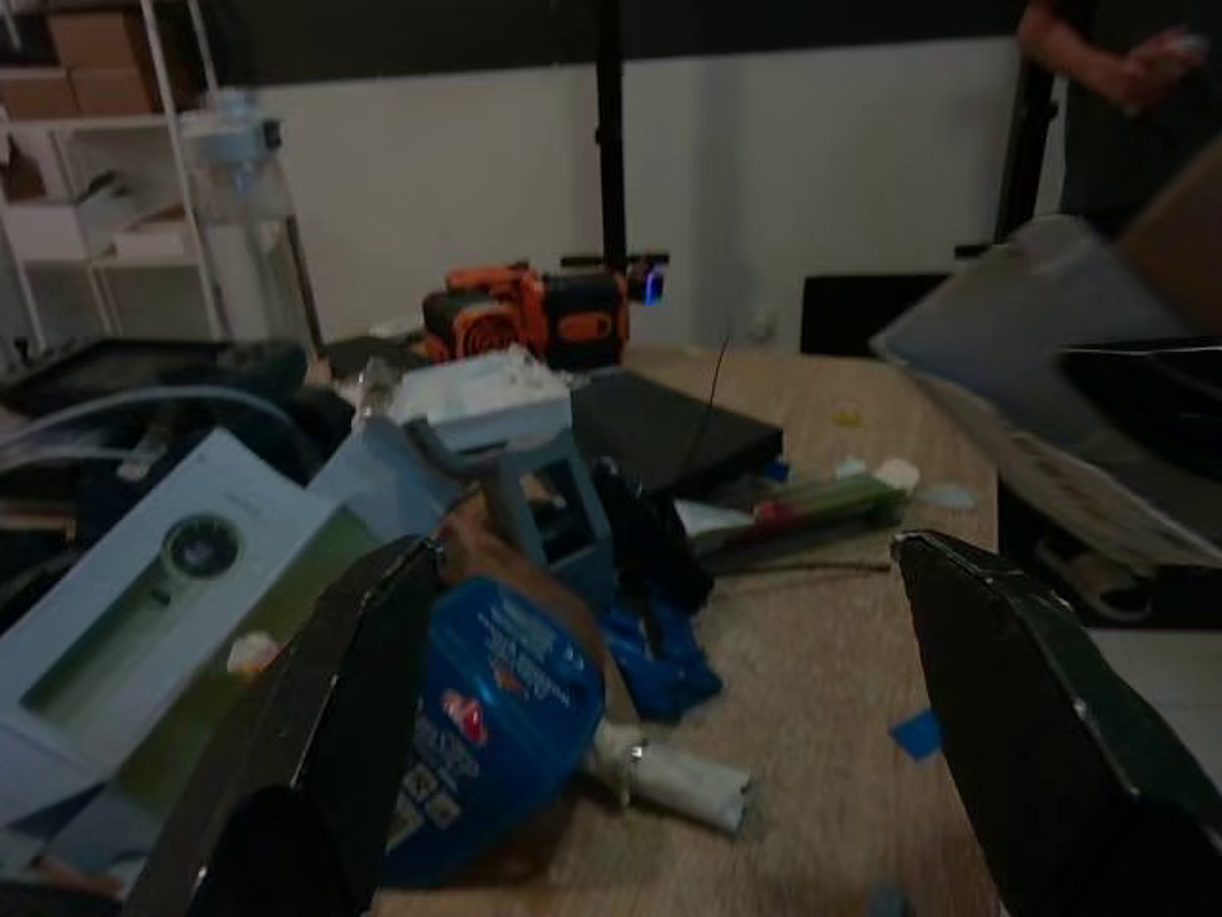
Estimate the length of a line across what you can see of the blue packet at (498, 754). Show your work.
Real span ≈ 9.0 cm
Edge pixels: (480, 851), (529, 598)
Apparent span = √((529 − 480)² + (851 − 598)²) = 258 px
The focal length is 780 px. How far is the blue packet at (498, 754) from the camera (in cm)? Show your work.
Depth = focal length × real span / apparent span = 780 × 9.0 / 258 = 27.2 cm
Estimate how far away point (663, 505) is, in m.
0.440
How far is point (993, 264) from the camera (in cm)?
17.0
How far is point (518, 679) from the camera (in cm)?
27.7
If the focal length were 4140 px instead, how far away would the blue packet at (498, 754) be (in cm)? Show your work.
Depth = focal length × real span / apparent span = 4140 × 9.0 / 258 = 144.4 cm
